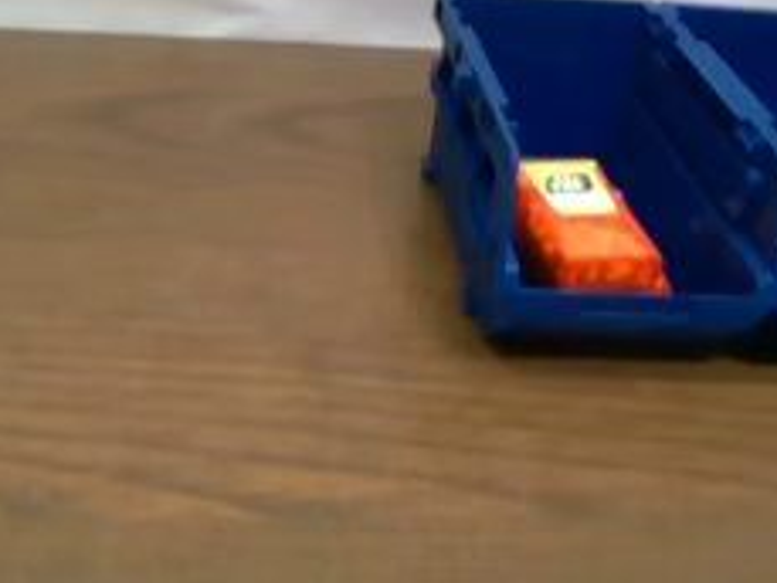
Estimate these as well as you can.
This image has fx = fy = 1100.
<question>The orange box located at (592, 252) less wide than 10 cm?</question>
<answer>yes</answer>
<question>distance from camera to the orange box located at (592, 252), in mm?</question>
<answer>377 mm</answer>
